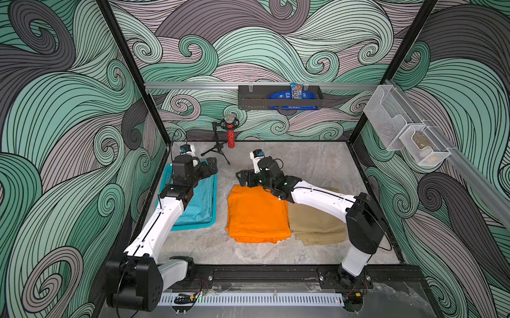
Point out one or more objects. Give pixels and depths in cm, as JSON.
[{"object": "black base rail", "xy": [203, 277], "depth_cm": 74.0}]
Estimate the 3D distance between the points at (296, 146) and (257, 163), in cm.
60.9
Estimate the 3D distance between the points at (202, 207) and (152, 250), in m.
0.480
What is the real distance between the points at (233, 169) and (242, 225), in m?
0.345
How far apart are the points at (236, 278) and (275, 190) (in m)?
0.405
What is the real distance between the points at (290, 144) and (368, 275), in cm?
75.2
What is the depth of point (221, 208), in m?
0.943
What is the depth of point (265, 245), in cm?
83.3
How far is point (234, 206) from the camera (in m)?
0.929
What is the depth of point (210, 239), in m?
0.848
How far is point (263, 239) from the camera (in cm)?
83.3
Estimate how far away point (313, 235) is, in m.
0.823
